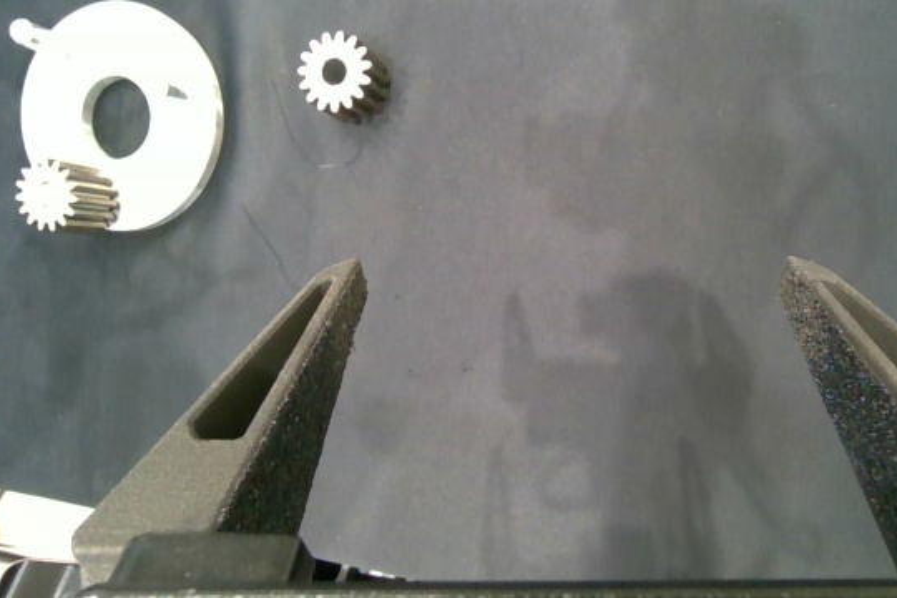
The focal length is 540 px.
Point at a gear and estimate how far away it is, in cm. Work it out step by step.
Pixel: (343, 72)
Edges: (317, 107), (369, 51)
Span in pixels = sqrt((369 - 317)**2 + (107 - 51)**2) = 76 px
Physical span ~ 4.0 cm
Depth = focal length * physical span / span in pixels = 540 * 4.0 / 76 = 28.4 cm
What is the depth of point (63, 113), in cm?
33.2
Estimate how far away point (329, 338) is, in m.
0.105
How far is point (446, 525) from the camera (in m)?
0.310
